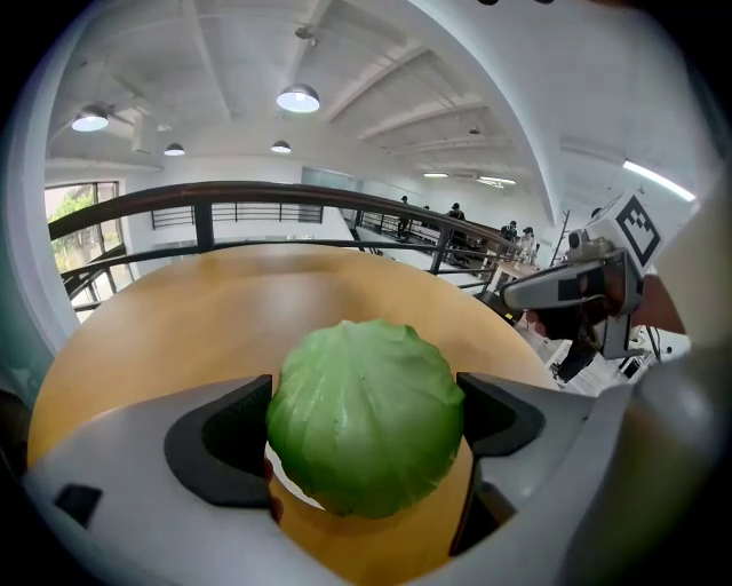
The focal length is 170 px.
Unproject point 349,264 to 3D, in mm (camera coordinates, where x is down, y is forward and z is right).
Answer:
(-85, 542, -53)

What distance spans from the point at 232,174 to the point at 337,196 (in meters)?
5.46

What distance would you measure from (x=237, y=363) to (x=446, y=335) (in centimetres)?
33.4

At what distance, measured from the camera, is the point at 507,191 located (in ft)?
13.76

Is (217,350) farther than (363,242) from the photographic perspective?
No

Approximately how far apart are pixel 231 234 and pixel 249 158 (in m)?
2.23

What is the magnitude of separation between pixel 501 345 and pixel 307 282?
45.1 cm

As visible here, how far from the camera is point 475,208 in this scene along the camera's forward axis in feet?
16.75

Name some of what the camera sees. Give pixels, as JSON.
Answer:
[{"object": "dish", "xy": [284, 480]}, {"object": "round green cabbage", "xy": [366, 414]}]

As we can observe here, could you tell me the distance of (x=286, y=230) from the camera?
4922 mm

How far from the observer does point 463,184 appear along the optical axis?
5.08 meters

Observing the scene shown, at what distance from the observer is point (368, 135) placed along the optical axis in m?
4.27

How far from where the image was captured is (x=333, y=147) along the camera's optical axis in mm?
4419

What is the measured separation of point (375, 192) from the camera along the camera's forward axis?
5.86 meters

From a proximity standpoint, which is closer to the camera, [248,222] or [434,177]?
[248,222]

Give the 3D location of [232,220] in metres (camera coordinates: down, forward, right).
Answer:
(-2.046, 4.007, -3.806)

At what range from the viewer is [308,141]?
158.15 inches

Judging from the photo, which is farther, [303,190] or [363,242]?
[363,242]
